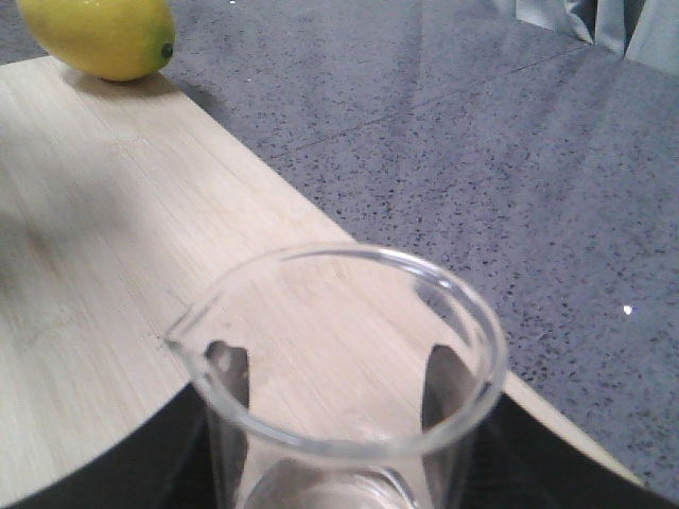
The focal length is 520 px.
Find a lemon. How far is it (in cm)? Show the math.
Location: (114, 39)
Opposite edges: (36, 40), (173, 40)
Size in pixels = 173 - 36 = 137 px
Real size ≈ 6.9 cm
Depth = focal length * real size / size in pixels = 520 * 6.9 / 137 = 26.2 cm
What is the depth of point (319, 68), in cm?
37.9
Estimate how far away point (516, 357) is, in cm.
18.5
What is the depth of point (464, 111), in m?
0.33
